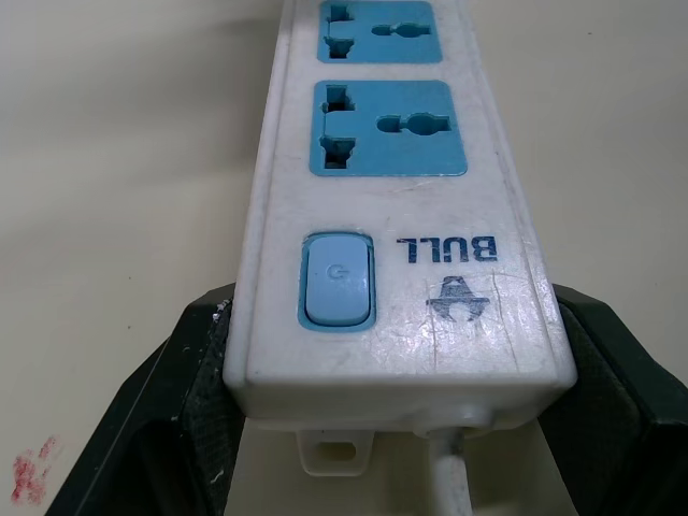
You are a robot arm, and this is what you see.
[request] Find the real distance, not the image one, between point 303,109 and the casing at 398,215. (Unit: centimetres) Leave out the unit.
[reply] 4
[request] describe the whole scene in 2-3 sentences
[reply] A white BULL power strip sits between two black gripper jaws, with its logo upside down from this view. Two blue socket panels and a blue rocker switch are visible on its top, and a white cable comes out of the near end. The background is a plain off-white surface with a red smudge at the lower left.
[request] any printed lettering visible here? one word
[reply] Yes
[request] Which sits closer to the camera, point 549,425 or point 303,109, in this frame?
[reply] point 549,425
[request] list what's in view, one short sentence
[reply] A white power strip with blue sockets and a blue switch, its white cable, two black gripper jaws, and a pale surface with a red smudge.
